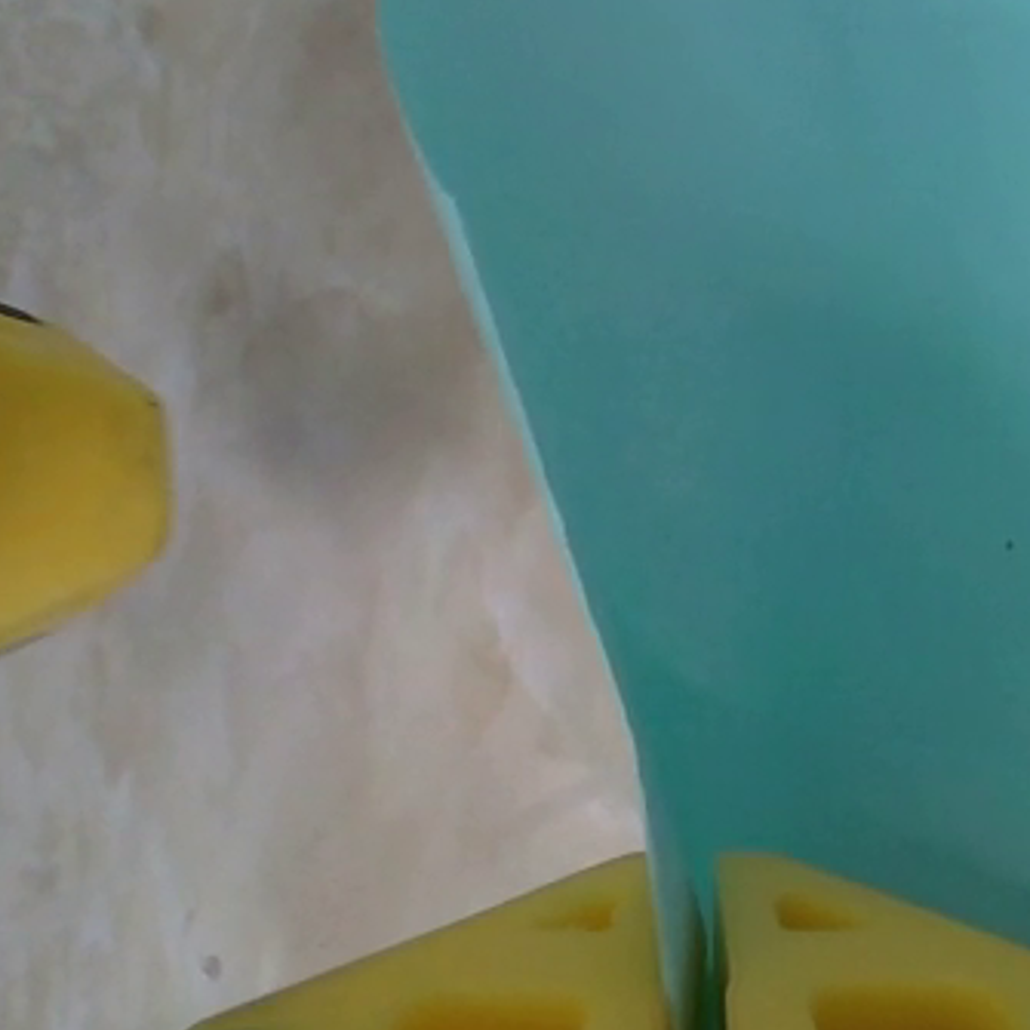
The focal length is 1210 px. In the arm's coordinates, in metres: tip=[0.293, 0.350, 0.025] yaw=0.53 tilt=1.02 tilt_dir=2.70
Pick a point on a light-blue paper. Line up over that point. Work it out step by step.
Light-blue paper: at (828, 103)
Going straight down, the gripper lands at: (805, 905)
Gap right in the picture: about 0.008 m
Gap up in the picture: about 0.074 m
Picture right, in the arm's axes = (cos(yaw), sin(yaw)) = (cos(0.53), sin(0.53)) = (0.863, 0.506)
Picture up, in the arm's axes = (-sin(yaw), cos(yaw)) = (-0.506, 0.863)
Move = gap right * picture right + gap up * picture up = 0.008 * (0.863, 0.506) + 0.074 * (-0.506, 0.863) = (-0.031, 0.068) m
Target = tip + move = (0.293, 0.350) + (-0.031, 0.068) = (0.262, 0.418) m
Length of the move = sqrt((-0.031)^2 + 0.068^2) = 0.075 m
Already lined up (within 0.02 m)? 0.075 >= 0.02, so no
